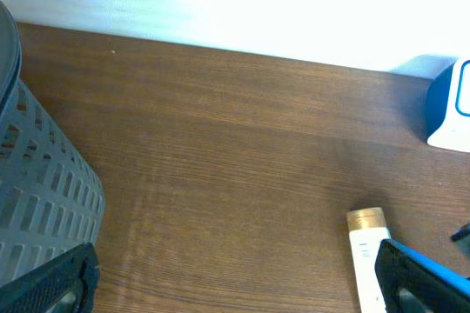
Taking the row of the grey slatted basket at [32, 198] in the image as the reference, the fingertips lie below it.
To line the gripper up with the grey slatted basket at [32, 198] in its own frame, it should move 164 mm left and 55 mm down.
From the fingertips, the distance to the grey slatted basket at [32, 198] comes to 207 mm.
